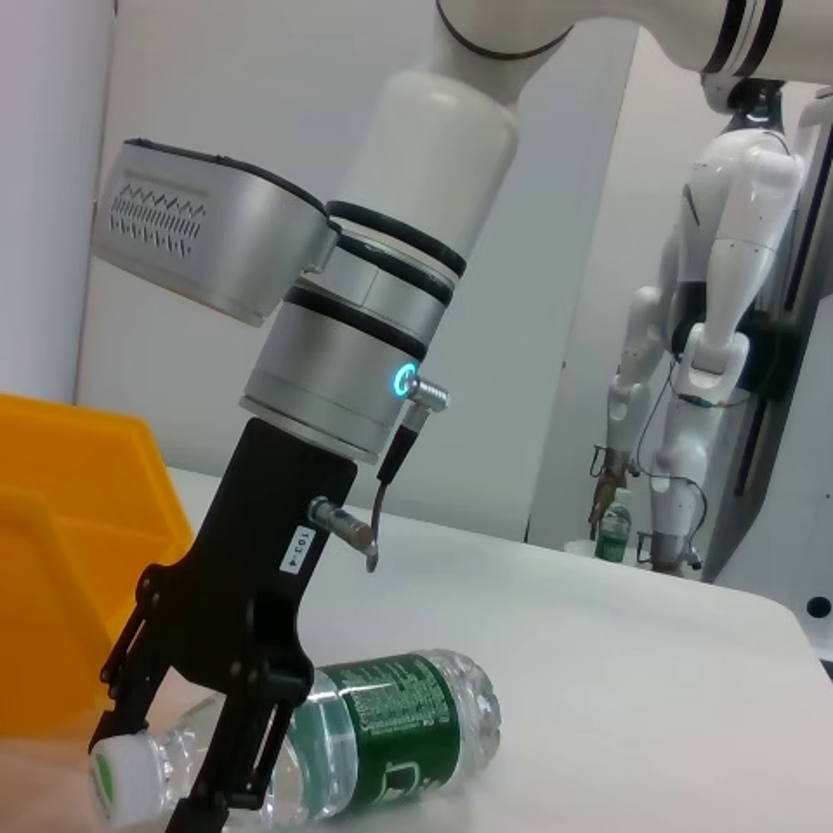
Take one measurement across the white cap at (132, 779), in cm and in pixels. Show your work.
Real size ≈ 2.5 cm
Endpoints: (93, 788), (160, 773)
Apparent size = √((160 − 93)² + (788 − 773)²) = 69 px
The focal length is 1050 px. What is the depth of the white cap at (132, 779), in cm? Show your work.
Depth = focal length × real size ÷ apparent size = 1050 × 2.5 ÷ 69 = 38.0 cm
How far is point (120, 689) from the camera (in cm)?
39.7
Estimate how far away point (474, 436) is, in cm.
85.4
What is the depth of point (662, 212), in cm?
254.2
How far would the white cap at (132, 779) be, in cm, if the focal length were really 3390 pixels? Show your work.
Depth = focal length × real size ÷ apparent size = 3390 × 2.5 ÷ 69 = 122.8 cm
